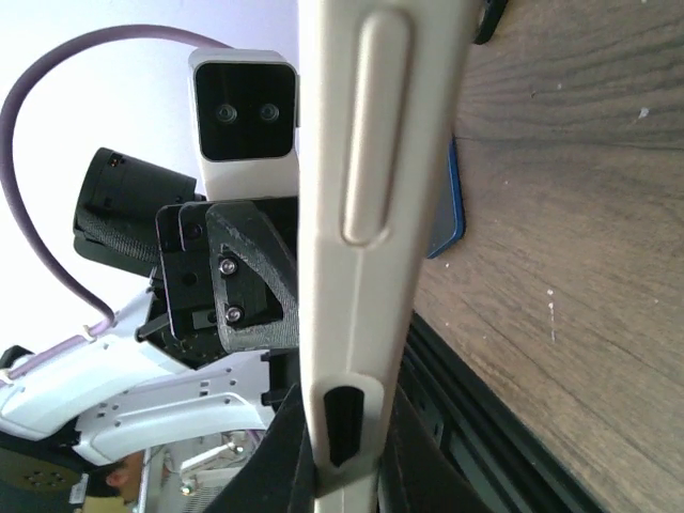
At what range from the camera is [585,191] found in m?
0.235

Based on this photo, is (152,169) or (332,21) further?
(152,169)

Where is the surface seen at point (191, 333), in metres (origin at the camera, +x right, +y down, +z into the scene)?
(-0.071, 0.037, 0.200)

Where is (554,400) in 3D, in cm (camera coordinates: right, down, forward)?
(12.9, 8.7, 25.0)

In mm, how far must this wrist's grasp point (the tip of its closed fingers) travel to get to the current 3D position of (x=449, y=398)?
311

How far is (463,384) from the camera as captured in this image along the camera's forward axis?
0.356m

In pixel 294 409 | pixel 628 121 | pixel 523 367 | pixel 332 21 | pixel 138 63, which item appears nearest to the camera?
pixel 332 21

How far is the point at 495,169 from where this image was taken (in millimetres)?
325

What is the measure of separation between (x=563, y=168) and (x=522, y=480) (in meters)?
0.204

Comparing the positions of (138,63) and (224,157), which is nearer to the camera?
(224,157)

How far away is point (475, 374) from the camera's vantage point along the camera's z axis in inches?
13.28

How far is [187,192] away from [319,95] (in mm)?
229

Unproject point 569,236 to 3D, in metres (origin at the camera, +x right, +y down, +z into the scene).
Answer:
(0.136, -0.012, 0.245)

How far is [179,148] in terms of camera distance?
63.2 cm

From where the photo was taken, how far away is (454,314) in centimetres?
37.5

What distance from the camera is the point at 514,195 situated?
299 mm

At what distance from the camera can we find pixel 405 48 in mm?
39

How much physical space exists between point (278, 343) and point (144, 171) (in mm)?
150

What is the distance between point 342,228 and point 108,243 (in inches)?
9.31

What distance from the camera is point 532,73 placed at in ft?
0.939

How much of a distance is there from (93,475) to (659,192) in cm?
52.3

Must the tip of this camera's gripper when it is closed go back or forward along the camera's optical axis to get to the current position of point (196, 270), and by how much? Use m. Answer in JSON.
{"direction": "forward", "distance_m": 0.100}

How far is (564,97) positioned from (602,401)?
178 mm

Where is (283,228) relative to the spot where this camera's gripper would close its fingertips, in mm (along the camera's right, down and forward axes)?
(-27, -47, 96)

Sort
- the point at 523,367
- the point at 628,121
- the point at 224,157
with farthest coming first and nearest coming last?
the point at 523,367 > the point at 628,121 > the point at 224,157

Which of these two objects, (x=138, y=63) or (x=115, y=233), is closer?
(x=115, y=233)

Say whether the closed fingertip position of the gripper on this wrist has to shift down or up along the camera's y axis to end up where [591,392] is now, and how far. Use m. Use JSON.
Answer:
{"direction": "down", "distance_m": 0.039}
